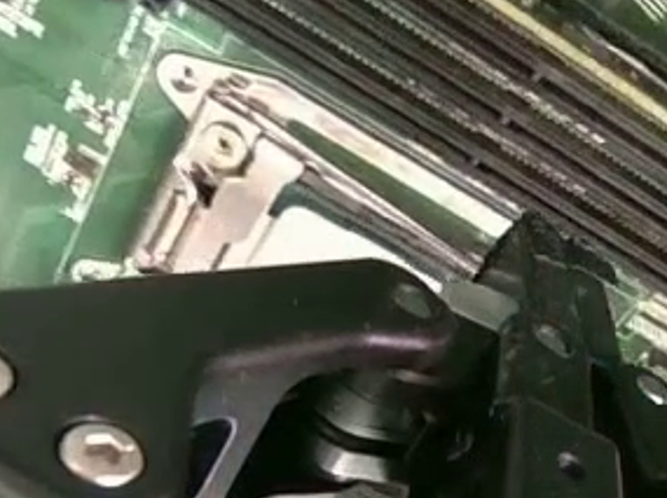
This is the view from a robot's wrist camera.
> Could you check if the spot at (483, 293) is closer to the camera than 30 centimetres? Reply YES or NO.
YES.
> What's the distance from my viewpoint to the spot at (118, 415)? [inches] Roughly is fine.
Around 3 inches.
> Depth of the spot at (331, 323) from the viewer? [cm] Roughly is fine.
Around 10 centimetres.
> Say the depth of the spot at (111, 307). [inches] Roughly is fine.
Around 3 inches.
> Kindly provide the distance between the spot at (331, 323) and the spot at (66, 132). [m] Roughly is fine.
Around 0.11 metres.
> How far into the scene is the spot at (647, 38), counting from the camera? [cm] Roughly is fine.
Around 16 centimetres.
